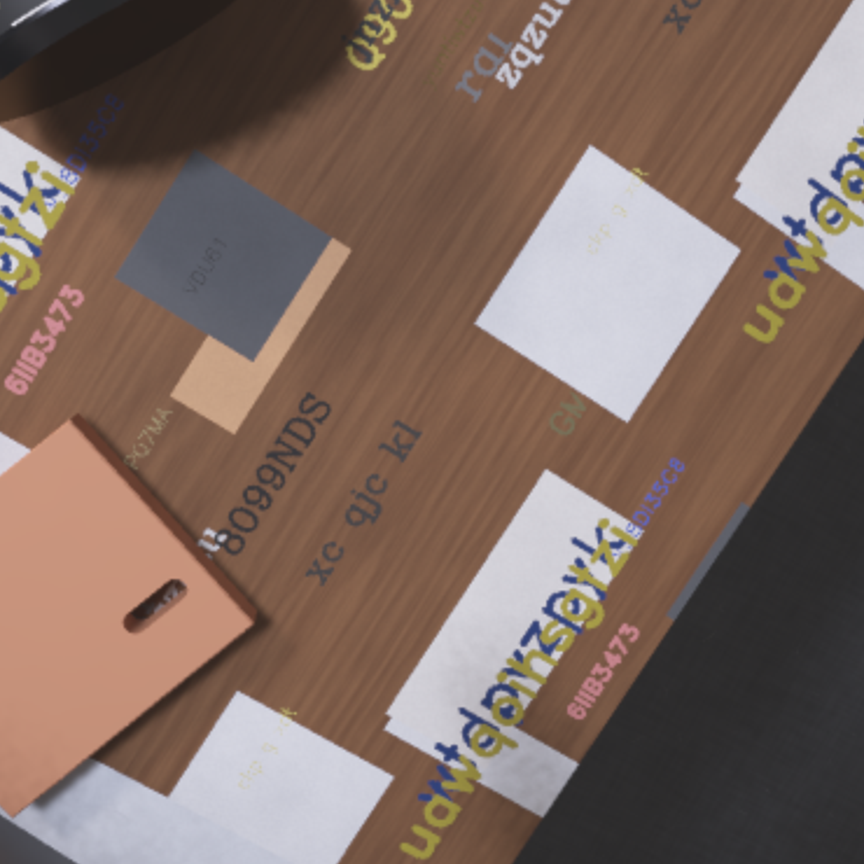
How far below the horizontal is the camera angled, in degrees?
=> about 79 deg
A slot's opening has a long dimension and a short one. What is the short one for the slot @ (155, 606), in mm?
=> about 6 mm
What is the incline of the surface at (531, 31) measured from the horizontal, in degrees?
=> about 0 deg
